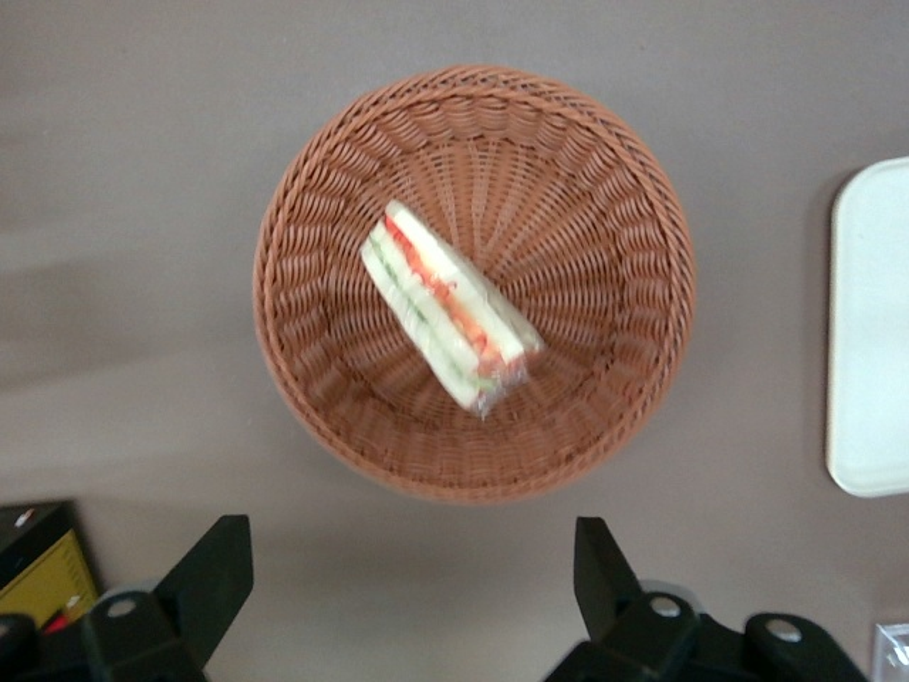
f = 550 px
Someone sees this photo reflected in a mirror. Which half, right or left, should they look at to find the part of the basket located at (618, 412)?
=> left
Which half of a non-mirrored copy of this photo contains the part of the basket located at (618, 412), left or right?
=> right
